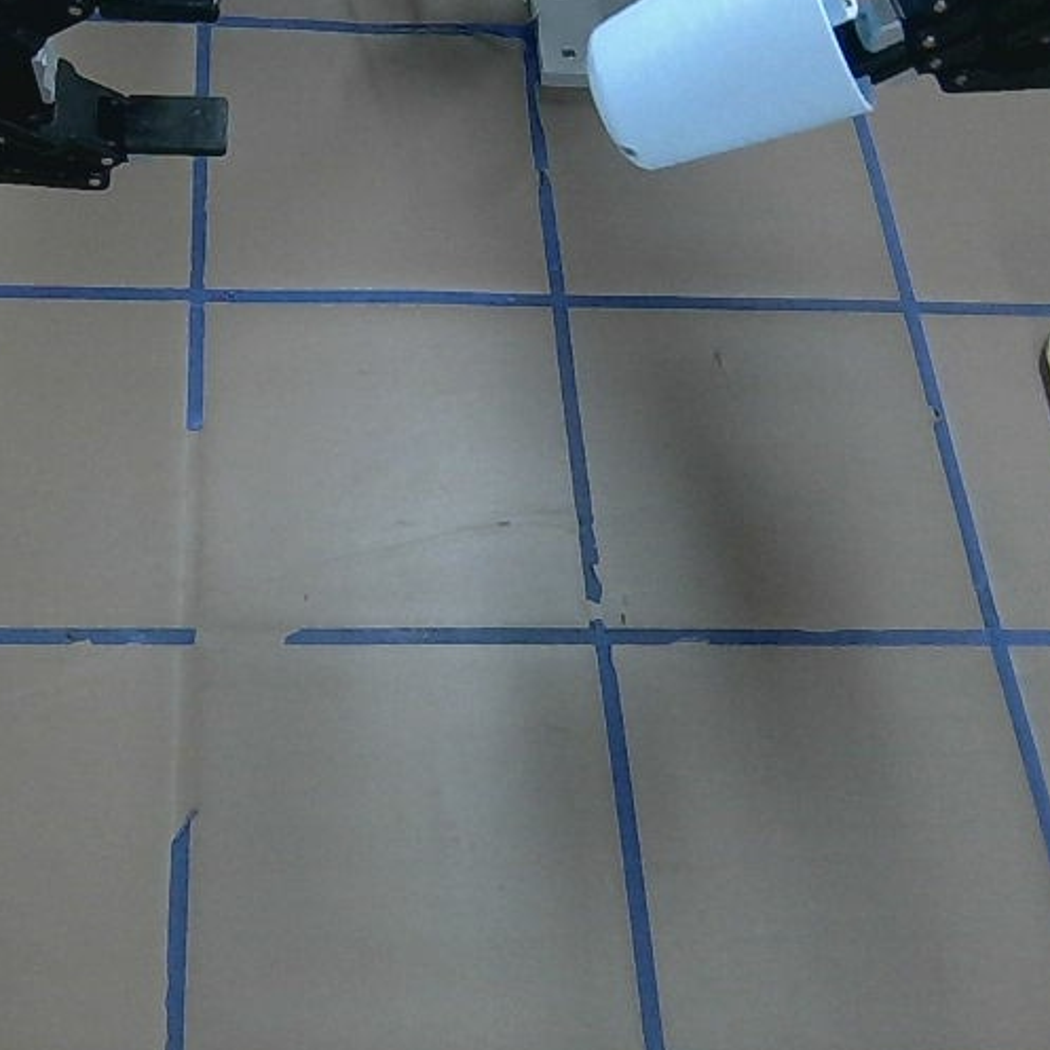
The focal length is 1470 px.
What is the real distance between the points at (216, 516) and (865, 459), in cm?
41.4
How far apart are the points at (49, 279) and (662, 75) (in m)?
0.541
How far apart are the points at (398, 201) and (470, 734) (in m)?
0.379
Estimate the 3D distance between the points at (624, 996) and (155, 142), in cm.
50.9
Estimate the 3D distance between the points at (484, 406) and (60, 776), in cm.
34.8
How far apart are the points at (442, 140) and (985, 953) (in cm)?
60.8
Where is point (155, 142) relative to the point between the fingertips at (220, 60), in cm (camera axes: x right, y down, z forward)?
-2.7, 2.1, 3.9
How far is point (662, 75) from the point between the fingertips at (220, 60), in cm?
15.4
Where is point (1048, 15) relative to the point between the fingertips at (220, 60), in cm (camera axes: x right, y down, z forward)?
29.3, -1.9, 1.4
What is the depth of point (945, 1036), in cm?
76.2
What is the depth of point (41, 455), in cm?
90.7
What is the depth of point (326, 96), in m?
1.058
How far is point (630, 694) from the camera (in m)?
0.848
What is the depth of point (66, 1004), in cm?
74.8
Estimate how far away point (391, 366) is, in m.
0.950
